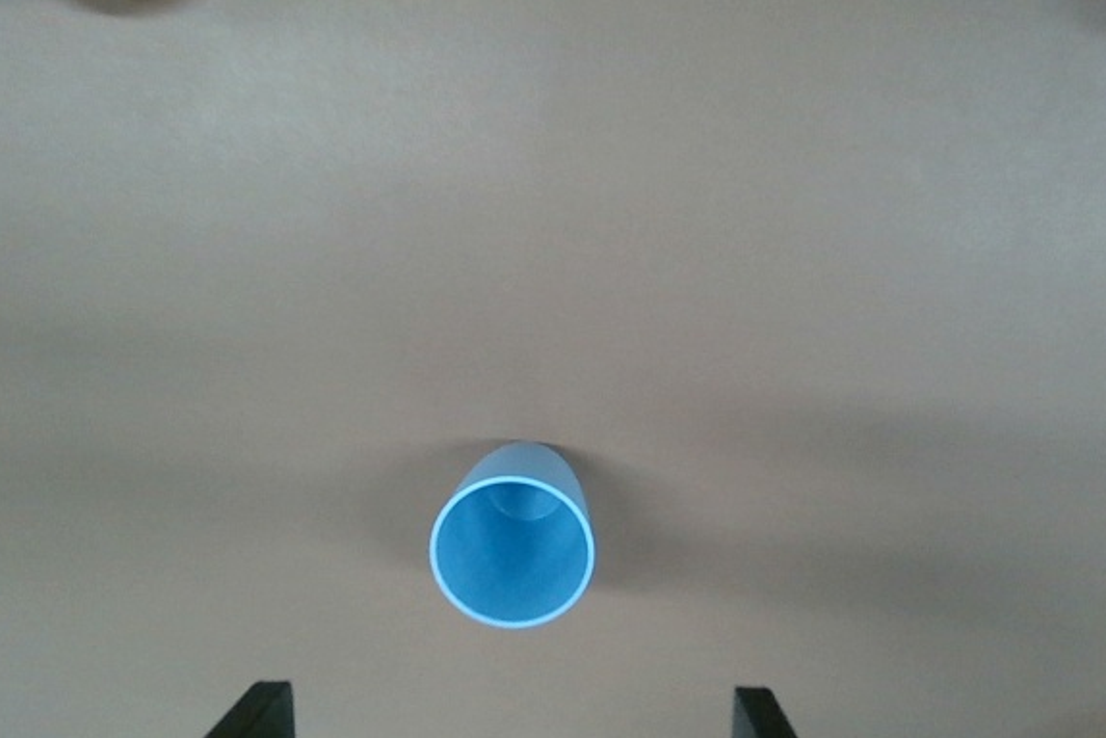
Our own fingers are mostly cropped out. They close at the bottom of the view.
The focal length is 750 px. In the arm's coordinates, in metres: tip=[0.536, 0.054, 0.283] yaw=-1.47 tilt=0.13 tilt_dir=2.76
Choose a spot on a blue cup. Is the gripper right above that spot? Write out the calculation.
Blue cup: pixel (511, 550)
Going straight down, the gripper lands at: (575, 420)
Error right in the image ≈ -0.036 m
Error up in the image ≈ -0.068 m
Image right, in the arm's axes = (cos(yaw), sin(yaw)) = (cos(-1.47), sin(-1.47)) = (0.101, -0.995)
Image up, in the arm's axes = (-sin(yaw), cos(yaw)) = (0.995, 0.101)
Move = error right × image right + error up × image up = -0.036 × (0.101, -0.995) + (-0.068) × (0.995, 0.101) = (-0.071, 0.029) m
New position = tip + move = (0.536, 0.054) + (-0.071, 0.029) = (0.465, 0.083) m
Length of the move = √((-0.071)² + 0.029²) = 0.077 m
Lined up (within 0.02 m)? 0.077 ≥ 0.02, so no
